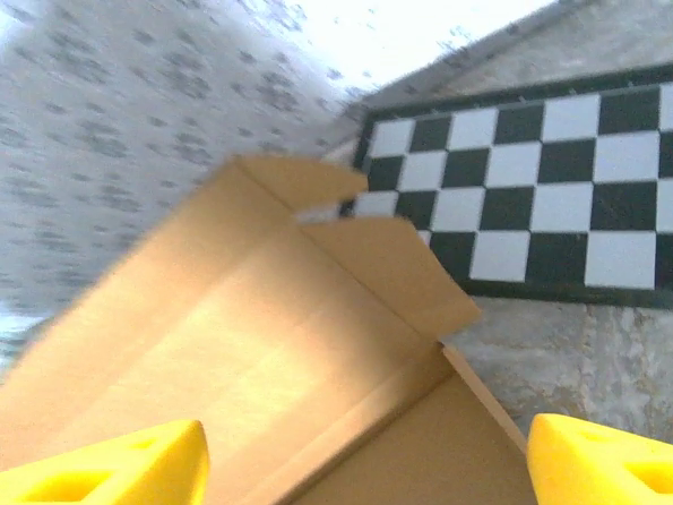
**In a horizontally flipped print of this photo, which half, left or right, should you tell a friend to check for the checkered board seen at (577,191)?**
left

**On which side should I place a label so it stays clear of the checkered board seen at (577,191), right or left?**
left

